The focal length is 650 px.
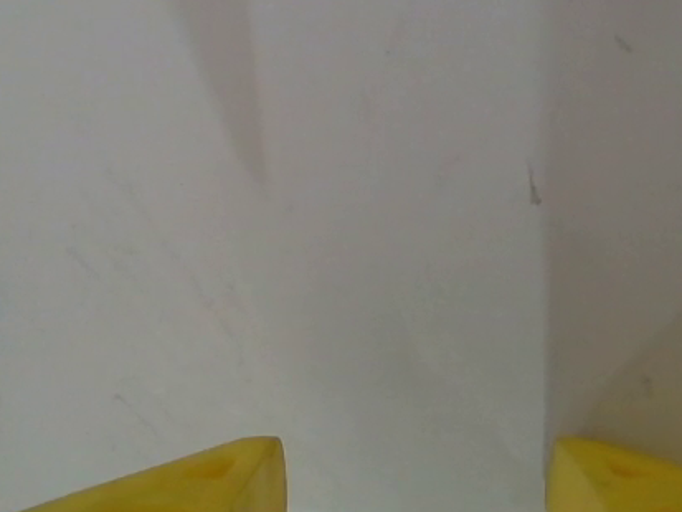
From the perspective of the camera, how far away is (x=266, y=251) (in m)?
0.10

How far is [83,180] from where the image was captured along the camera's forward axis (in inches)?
4.76

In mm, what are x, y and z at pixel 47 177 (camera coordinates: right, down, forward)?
(-54, -15, 126)

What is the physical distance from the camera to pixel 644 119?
0.07 metres

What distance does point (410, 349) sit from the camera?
9.7 cm

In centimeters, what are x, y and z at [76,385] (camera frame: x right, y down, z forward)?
(-5.3, 2.6, 13.9)

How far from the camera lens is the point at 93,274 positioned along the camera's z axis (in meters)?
0.13

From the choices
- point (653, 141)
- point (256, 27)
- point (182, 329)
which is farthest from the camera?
point (182, 329)

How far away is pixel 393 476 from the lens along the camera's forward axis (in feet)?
0.35

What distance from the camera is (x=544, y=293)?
0.275 ft

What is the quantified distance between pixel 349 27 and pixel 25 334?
0.324 feet

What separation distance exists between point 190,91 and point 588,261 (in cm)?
6.6

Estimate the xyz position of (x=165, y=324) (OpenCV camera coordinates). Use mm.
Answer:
(-31, 12, 120)

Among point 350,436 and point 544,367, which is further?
point 350,436

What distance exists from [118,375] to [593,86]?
4.05 inches

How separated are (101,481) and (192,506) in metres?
0.08

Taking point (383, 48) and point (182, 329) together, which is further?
point (182, 329)

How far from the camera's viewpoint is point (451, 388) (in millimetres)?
95

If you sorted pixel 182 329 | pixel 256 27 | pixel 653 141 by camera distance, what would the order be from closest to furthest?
pixel 653 141, pixel 256 27, pixel 182 329

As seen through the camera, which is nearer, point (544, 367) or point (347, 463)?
point (544, 367)

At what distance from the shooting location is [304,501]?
11.7 centimetres

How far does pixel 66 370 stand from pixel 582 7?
0.392 ft

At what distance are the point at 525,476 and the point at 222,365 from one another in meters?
0.05
